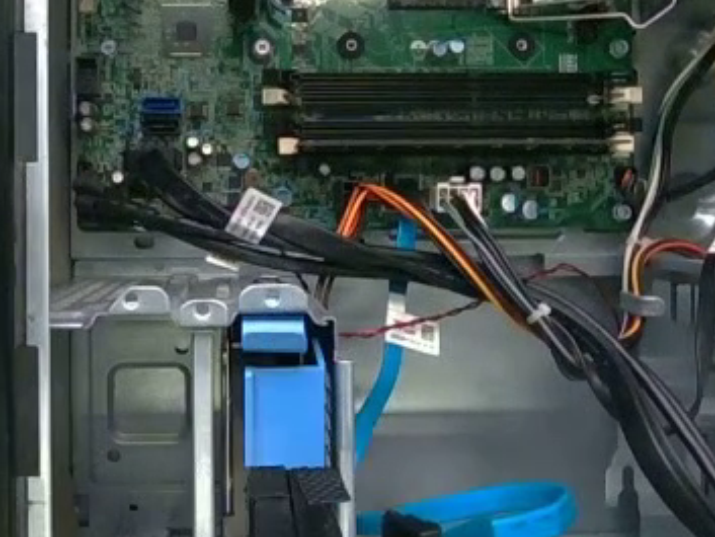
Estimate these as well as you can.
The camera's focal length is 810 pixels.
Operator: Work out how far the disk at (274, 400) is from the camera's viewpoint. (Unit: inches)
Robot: 8.4 inches
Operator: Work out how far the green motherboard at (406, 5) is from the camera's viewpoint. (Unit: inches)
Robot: 13.8 inches
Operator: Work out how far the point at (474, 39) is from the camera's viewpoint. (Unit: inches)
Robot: 14.1 inches
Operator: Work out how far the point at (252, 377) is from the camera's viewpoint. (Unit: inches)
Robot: 8.3 inches
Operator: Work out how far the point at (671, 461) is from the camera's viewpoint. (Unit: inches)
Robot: 10.8 inches
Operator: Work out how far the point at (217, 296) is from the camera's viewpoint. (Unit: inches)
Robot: 8.5 inches
